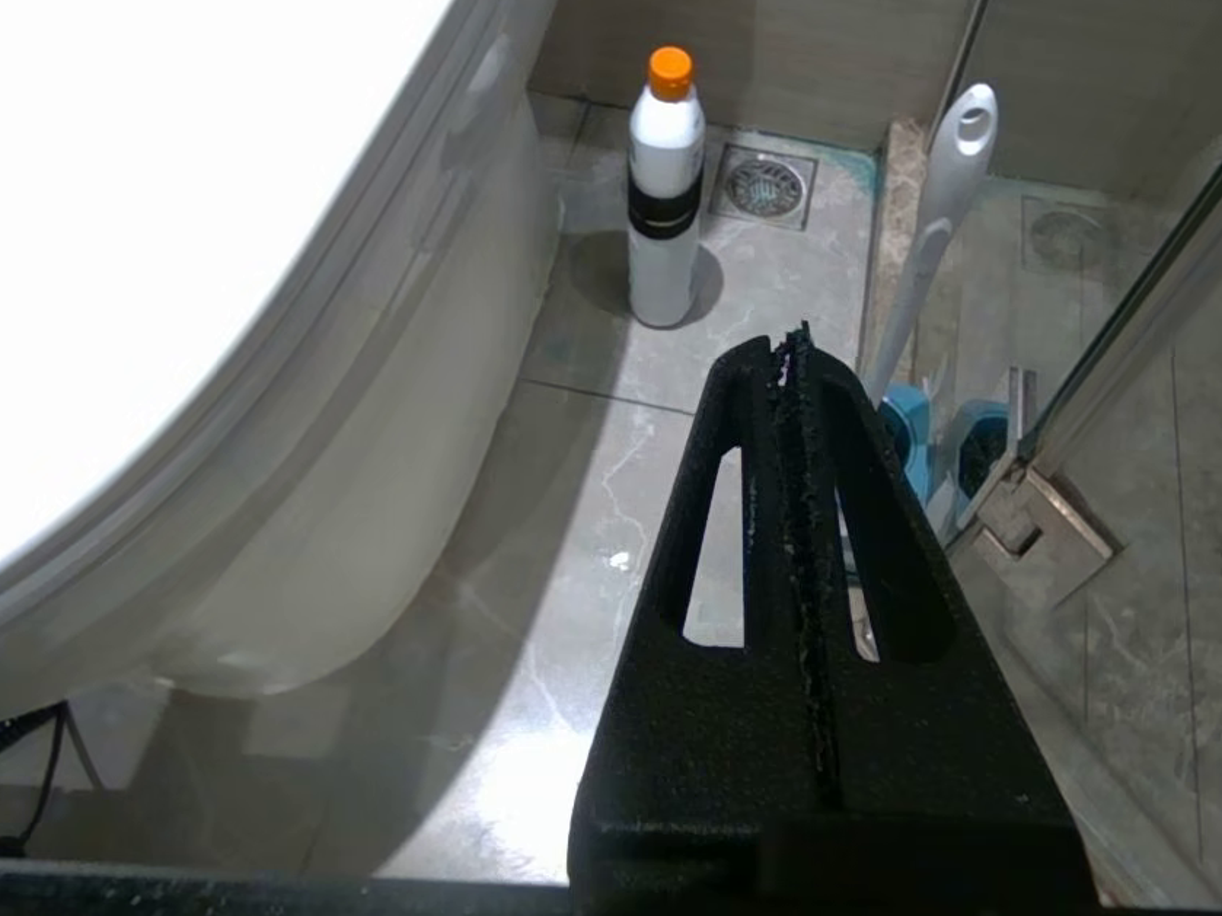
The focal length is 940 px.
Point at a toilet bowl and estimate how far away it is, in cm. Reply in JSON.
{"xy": [252, 296], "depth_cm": 38.2}
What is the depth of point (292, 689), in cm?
70.7
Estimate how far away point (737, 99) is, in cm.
94.4
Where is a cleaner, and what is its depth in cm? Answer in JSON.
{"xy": [666, 114], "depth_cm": 67.7}
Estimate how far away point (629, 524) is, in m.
0.777
